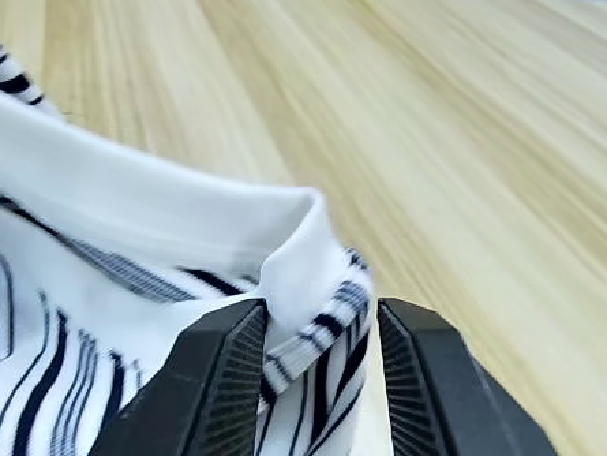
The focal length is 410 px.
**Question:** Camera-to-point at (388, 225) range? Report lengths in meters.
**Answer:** Maybe 0.246 m.

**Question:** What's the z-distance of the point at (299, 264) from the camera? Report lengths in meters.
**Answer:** The depth is 0.097 m.

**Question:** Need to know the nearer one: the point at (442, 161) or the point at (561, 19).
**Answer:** Looks like the point at (442, 161).

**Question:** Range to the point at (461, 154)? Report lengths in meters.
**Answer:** Roughly 0.321 m from the viewpoint.

